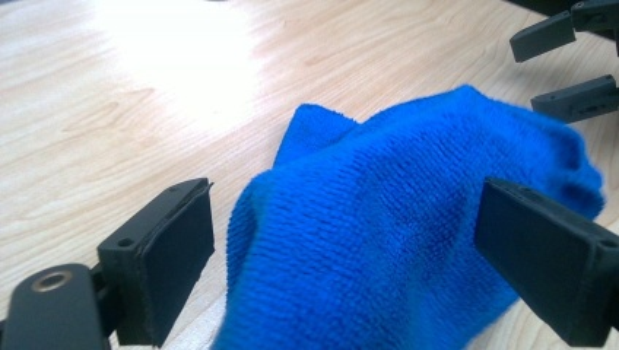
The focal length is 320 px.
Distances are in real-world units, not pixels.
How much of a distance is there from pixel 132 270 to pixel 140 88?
204 millimetres

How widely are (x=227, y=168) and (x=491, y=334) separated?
0.525 feet

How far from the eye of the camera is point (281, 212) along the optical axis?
0.092 metres

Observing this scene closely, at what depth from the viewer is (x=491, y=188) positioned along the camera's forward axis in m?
0.087

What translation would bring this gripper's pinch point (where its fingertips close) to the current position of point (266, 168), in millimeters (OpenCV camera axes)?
(-36, -12, 78)

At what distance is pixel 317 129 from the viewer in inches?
7.89

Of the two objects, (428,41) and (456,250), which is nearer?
(456,250)

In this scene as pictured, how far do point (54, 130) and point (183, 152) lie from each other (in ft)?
0.272

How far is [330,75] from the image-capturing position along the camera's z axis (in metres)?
0.255

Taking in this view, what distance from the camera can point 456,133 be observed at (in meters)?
0.113

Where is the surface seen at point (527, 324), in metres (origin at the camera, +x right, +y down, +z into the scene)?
(0.103, 0.071, 0.149)

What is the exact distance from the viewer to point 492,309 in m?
0.104

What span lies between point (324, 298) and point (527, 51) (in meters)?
0.279

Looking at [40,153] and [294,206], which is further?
[40,153]

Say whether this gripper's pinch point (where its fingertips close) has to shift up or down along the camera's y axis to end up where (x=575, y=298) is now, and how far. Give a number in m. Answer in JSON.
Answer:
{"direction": "down", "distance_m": 0.017}

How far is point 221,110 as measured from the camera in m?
0.219

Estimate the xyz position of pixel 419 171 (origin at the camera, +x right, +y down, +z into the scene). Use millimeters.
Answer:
(37, -1, 107)

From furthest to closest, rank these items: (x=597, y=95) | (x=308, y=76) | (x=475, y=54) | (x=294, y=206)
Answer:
(x=475, y=54) → (x=308, y=76) → (x=597, y=95) → (x=294, y=206)

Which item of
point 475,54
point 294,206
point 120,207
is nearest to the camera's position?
point 294,206

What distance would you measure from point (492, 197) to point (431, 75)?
0.687 feet

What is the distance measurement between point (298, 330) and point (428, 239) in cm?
5.6

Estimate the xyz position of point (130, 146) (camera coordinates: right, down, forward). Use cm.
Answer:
(-11.0, -1.8, 19.3)

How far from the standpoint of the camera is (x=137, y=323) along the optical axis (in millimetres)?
64

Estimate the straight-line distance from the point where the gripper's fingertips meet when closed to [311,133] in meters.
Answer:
0.092

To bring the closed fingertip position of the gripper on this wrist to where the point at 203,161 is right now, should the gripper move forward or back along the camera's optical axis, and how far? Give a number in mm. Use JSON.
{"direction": "forward", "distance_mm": 77}

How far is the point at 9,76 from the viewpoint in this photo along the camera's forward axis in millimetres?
223

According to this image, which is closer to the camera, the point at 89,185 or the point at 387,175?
the point at 387,175
